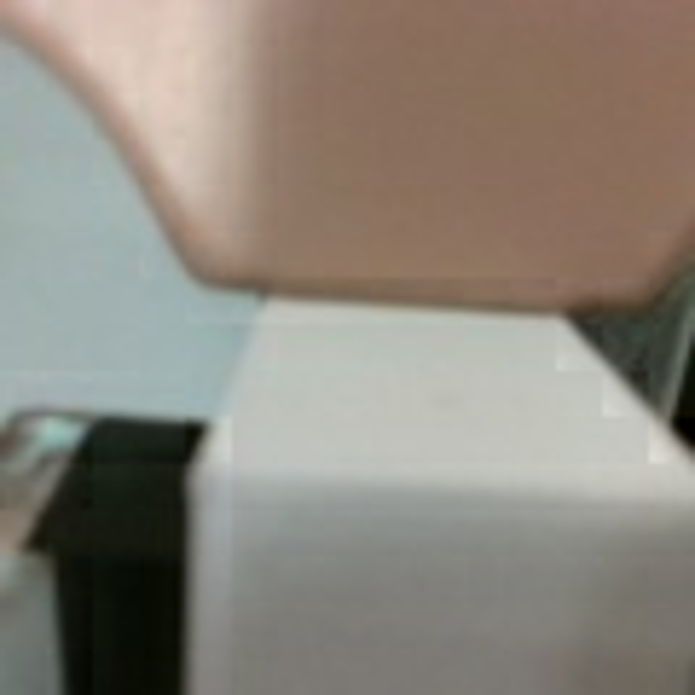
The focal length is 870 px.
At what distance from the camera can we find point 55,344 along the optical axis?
323mm

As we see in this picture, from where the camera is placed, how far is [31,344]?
1.058 feet

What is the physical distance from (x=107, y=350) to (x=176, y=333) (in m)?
0.026

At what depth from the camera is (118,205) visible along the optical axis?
30.2cm

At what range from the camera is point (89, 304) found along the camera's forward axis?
1.034ft

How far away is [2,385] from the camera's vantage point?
1.079 feet

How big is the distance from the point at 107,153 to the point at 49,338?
72 millimetres

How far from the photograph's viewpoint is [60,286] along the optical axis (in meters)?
0.311

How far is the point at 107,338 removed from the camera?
323 millimetres

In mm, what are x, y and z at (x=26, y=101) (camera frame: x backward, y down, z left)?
(-287, -88, 113)

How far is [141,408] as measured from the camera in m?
0.336

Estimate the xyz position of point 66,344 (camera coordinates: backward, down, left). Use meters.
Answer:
(-0.323, -0.011, 0.113)

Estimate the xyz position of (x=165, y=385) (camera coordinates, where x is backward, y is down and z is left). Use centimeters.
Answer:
(-33.4, 0.4, 8.0)

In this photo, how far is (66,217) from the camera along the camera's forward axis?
0.302 metres
